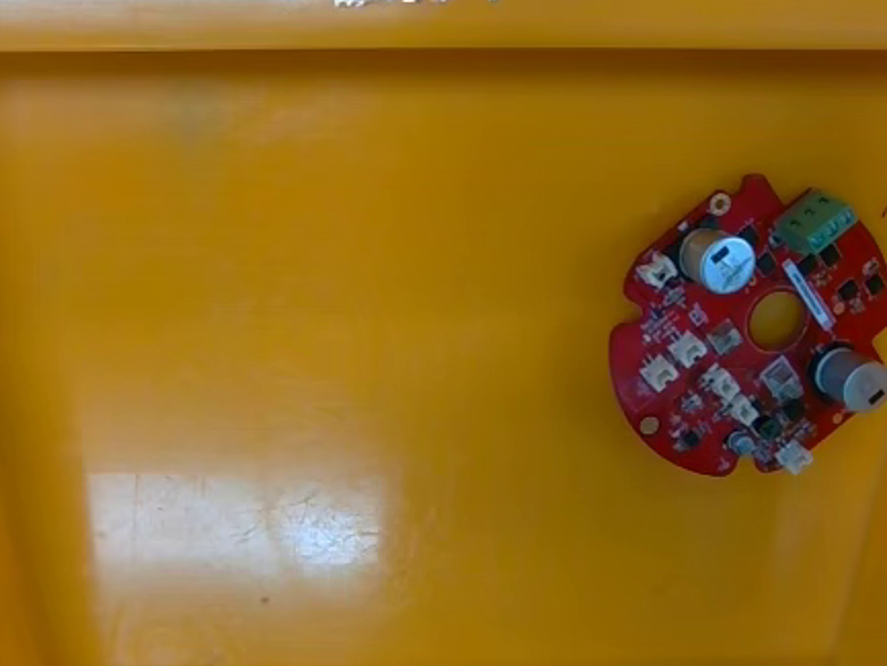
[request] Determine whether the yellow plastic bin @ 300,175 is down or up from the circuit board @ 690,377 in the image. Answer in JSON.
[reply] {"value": "up"}
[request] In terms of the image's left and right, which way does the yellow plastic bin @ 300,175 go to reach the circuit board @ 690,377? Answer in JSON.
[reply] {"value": "right"}
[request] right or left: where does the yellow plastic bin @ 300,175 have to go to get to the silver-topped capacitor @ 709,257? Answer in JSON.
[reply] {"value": "right"}
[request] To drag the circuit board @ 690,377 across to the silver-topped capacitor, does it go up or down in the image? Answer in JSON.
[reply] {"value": "up"}
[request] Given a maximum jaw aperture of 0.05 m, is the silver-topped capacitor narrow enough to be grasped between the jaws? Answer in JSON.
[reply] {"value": true}
